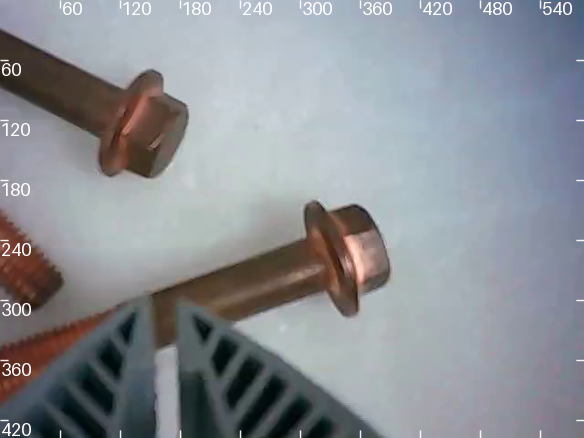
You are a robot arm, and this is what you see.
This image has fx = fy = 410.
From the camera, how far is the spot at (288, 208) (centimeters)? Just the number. 16.7
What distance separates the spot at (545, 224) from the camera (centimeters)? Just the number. 16.0
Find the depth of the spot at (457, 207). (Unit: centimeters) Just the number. 16.1
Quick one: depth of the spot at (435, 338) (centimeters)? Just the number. 17.5
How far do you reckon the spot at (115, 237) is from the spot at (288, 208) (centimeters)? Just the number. 7.5
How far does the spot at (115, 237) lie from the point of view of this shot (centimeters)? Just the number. 17.6
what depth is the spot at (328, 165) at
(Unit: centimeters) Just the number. 16.2
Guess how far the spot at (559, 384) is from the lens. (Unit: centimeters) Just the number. 17.4
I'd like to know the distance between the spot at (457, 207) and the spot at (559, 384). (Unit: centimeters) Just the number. 8.9
